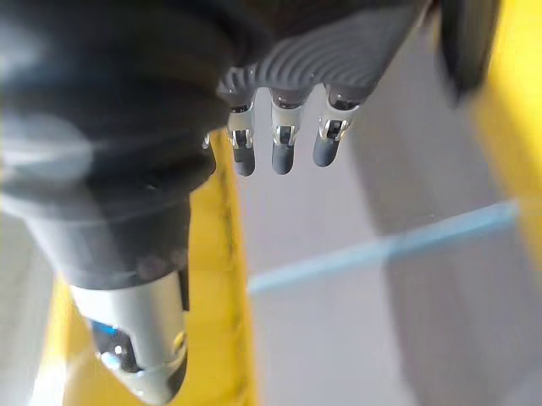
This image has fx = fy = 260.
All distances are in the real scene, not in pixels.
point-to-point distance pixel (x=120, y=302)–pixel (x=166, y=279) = 0.011 meters
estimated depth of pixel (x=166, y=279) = 0.066 meters
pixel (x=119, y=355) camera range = 0.069 meters
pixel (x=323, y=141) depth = 0.168 meters
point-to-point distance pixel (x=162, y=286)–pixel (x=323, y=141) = 0.138 meters
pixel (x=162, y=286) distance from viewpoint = 0.066 meters
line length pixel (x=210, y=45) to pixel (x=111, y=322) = 0.065 meters
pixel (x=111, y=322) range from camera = 0.062 meters
